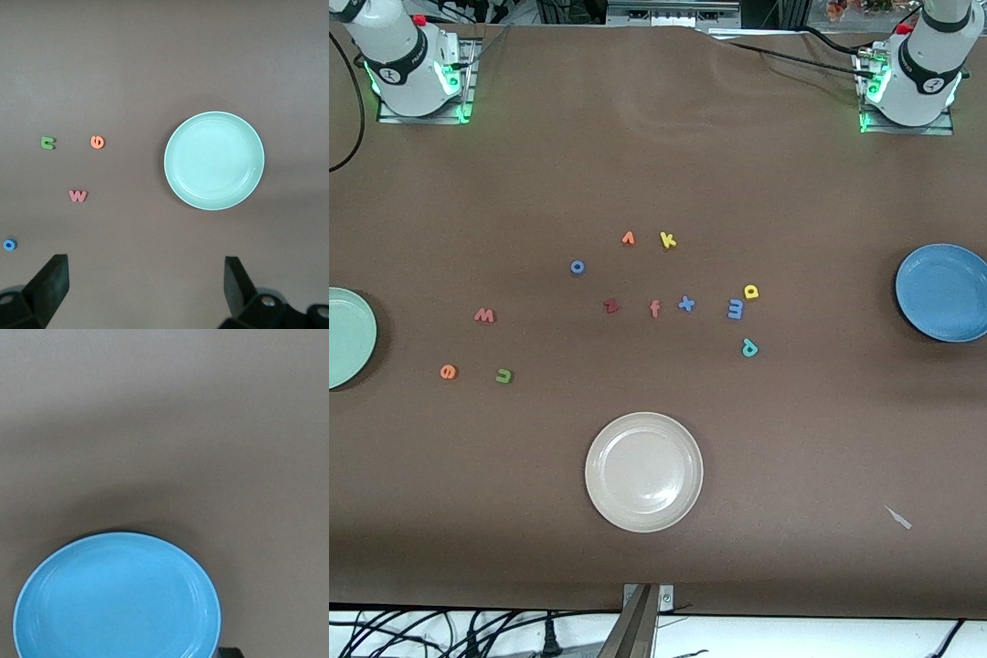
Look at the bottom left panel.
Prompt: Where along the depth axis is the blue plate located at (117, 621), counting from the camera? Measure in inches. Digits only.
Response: 18.0

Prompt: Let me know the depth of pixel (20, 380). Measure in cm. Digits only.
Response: 37.6

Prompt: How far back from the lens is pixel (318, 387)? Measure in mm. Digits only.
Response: 421

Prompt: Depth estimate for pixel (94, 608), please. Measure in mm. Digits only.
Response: 449

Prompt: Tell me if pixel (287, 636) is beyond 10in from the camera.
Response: Yes

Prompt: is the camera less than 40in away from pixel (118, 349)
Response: Yes

